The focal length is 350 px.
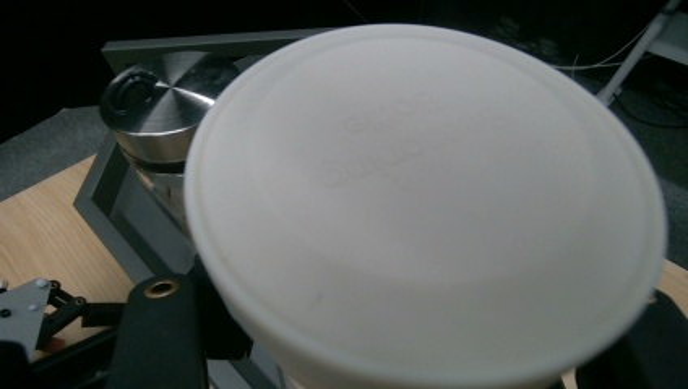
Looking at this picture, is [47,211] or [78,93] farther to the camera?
[78,93]

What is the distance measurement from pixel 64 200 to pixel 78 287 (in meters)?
0.128

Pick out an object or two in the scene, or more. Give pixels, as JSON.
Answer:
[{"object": "metal-lidded jar", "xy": [156, 101]}]

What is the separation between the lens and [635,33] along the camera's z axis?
1337 mm

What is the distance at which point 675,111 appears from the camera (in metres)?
1.426

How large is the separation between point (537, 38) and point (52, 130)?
2.105 m

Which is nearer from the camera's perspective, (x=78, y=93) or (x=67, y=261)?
(x=67, y=261)

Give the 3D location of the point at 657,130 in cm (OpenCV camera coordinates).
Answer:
(123.3, -25.0, 137.3)

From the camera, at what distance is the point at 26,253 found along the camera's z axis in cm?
37.0

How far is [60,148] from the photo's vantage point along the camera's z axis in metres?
1.303

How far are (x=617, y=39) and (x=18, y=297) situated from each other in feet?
6.146

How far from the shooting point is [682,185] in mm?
1204

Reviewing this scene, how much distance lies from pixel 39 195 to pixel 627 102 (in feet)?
6.226

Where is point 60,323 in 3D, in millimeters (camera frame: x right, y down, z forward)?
(-225, 103, 279)

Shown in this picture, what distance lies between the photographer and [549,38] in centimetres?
158.9

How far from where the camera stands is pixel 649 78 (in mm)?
1472

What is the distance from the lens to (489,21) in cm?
173.4
